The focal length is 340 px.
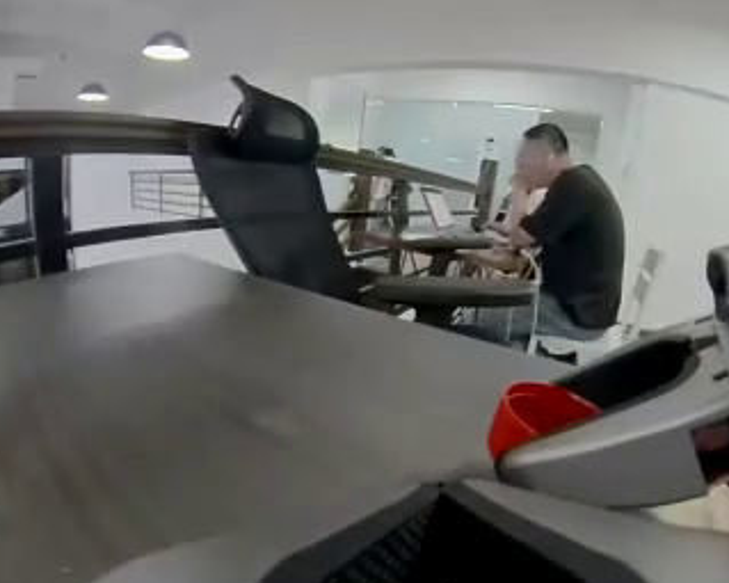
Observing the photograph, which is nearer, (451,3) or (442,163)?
(451,3)

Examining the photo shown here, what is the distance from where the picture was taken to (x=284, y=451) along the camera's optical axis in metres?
0.190

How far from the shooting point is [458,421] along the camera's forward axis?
0.224 metres

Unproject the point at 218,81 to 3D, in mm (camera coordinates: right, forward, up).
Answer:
(-1850, 3854, 2554)

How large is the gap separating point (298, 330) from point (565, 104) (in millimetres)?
4498

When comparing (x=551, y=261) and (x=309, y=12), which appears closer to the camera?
(x=551, y=261)

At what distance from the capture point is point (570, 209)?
1011mm

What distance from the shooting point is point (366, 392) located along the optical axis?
0.840 ft

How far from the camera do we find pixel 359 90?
172.35 inches

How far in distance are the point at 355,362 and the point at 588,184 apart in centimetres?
110.4

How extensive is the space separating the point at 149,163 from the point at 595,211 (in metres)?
6.028

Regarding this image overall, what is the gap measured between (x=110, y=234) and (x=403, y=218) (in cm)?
123.3

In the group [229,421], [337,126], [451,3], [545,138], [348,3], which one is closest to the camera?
[229,421]

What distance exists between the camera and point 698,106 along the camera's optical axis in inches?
68.28

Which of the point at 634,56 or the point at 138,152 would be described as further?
the point at 634,56

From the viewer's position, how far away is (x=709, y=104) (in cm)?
167.1

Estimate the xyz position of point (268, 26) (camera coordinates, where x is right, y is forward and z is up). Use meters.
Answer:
(-1.118, 3.245, 2.825)

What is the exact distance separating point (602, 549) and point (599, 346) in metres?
1.370

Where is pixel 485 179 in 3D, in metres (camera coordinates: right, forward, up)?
(0.998, 2.727, 0.965)

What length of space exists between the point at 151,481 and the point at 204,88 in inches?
199.05

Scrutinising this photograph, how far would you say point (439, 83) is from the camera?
384.7cm

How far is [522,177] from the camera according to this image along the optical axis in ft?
3.964

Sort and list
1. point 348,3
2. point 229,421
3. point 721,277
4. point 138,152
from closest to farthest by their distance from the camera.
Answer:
1. point 721,277
2. point 229,421
3. point 138,152
4. point 348,3
